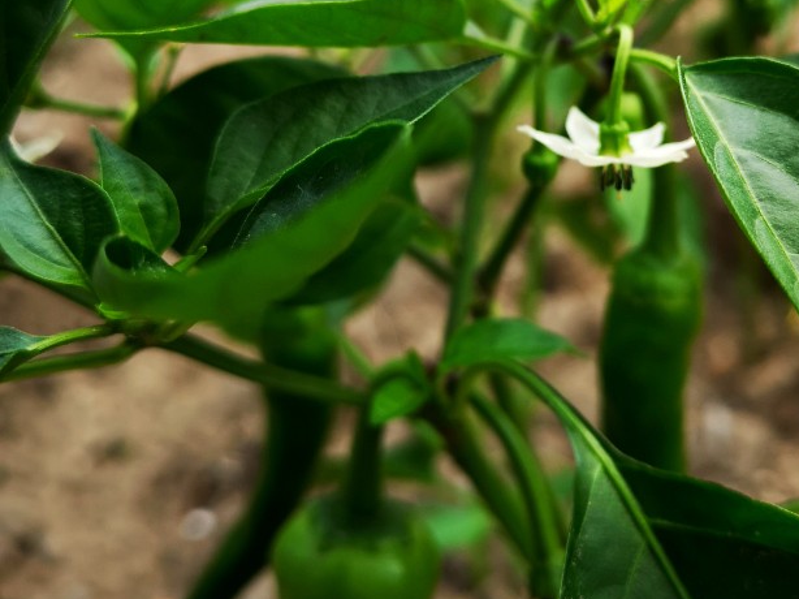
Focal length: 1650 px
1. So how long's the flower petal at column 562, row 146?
Around 1.3 cm
